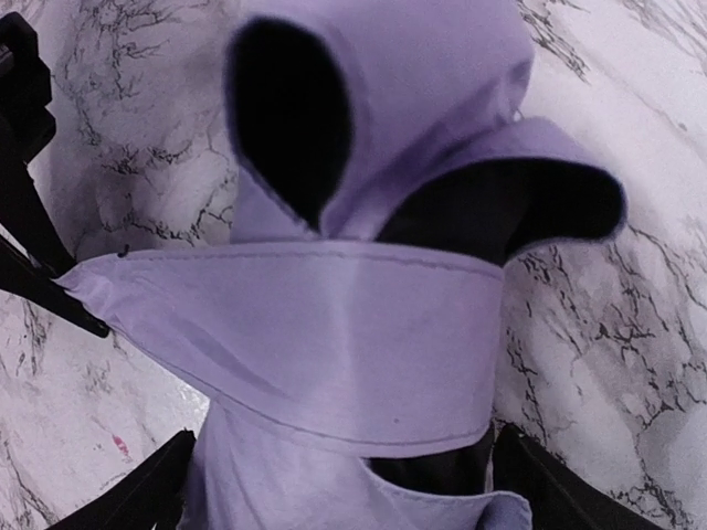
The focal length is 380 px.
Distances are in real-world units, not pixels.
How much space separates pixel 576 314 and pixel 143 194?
0.166 m

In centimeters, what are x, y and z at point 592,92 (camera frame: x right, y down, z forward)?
(10.7, -7.4, 12.9)

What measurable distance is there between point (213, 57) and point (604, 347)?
0.198 meters

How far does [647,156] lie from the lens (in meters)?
0.119

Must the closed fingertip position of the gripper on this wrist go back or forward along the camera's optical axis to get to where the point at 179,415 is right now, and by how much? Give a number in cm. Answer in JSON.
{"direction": "forward", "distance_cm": 2.1}

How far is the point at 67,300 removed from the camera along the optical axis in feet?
0.317

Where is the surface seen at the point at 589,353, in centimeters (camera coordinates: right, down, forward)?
(8.1, 3.0, 10.6)

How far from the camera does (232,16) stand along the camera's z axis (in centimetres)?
15.8

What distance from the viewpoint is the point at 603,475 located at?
94 millimetres

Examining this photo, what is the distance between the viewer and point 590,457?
9.7 cm

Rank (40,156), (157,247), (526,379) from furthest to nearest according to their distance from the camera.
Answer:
(40,156), (157,247), (526,379)

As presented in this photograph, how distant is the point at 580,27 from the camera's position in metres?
0.138

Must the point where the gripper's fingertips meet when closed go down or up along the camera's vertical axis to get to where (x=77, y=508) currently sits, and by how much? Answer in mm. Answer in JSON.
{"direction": "down", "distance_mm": 51}

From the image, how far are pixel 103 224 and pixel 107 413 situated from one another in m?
0.076

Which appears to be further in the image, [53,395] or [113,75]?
[113,75]

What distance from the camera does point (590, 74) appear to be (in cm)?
13.1

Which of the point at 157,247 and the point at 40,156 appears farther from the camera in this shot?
the point at 40,156

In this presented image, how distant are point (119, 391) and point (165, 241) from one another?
0.059 metres

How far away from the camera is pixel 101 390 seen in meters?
0.120

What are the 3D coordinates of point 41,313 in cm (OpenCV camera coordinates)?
(-13.4, 2.2, 13.0)

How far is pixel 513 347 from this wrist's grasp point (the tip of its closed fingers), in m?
0.060

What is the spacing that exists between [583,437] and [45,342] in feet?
0.692

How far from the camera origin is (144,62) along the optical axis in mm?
158

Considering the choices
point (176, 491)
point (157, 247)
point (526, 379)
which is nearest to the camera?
point (176, 491)

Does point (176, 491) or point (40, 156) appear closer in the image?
point (176, 491)

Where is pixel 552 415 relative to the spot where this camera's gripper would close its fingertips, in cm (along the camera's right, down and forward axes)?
(6.5, -0.3, 0.9)

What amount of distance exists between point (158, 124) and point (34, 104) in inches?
2.24
